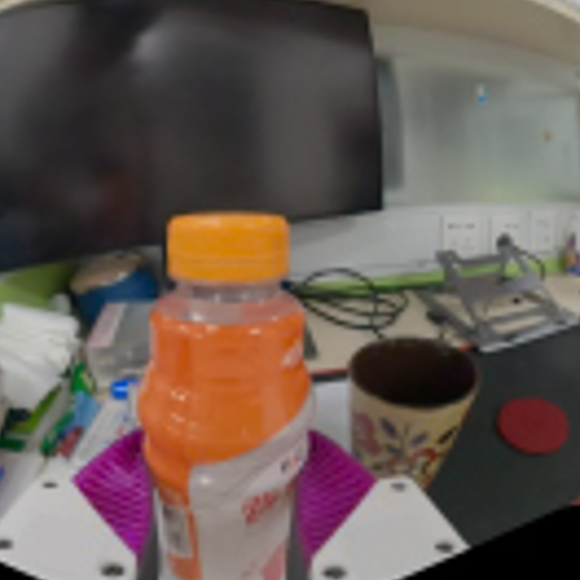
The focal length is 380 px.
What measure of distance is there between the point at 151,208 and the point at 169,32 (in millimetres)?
217

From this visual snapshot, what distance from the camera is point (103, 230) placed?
15.92 inches

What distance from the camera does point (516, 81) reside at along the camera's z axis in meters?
0.596

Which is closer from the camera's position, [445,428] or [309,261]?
[445,428]

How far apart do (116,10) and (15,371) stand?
40.7cm

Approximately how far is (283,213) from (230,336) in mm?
429

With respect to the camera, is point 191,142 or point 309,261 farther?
point 309,261

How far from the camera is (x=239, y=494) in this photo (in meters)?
0.095

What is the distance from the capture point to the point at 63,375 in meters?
0.364

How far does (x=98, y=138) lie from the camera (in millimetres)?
366

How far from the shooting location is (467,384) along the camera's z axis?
231 mm

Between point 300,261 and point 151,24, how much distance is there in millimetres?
424

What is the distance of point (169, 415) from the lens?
0.303ft

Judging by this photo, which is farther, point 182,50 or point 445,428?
point 182,50

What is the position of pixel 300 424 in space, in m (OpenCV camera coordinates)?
(0.004, 0.037, 0.102)

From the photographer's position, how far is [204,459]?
0.297 ft

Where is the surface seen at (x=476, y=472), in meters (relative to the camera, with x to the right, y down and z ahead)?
(0.166, 0.154, 0.269)

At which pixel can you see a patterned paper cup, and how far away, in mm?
(410, 410), 196 mm

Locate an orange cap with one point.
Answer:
(226, 248)
